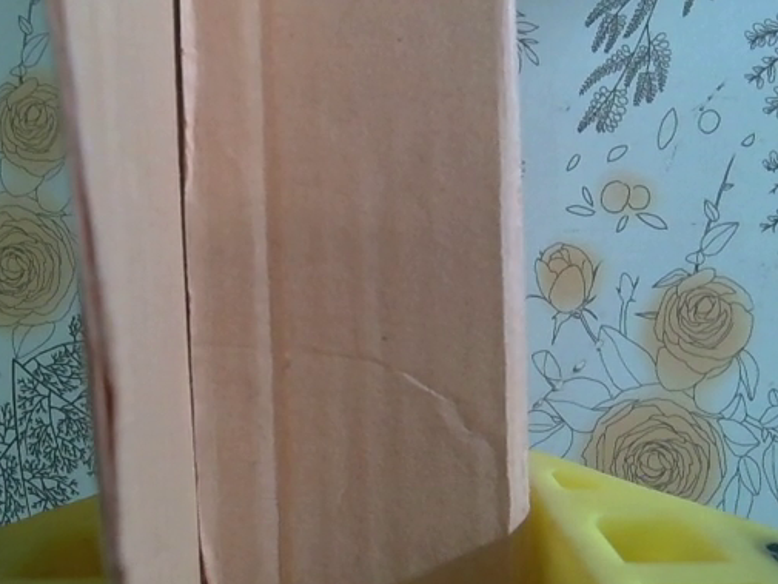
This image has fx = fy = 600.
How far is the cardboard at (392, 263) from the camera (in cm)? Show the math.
Real size ≈ 3.6 cm
Opposite edges: (188, 268), (521, 260)
Size in the image = √((521 − 188)² + (268 − 260)²) = 333 px
Distance = focal length × real size / size in the image = 600 × 3.6 / 333 = 6.5 cm
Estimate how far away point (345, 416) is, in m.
0.065
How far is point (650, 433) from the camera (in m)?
0.167
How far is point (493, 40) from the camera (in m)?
0.065
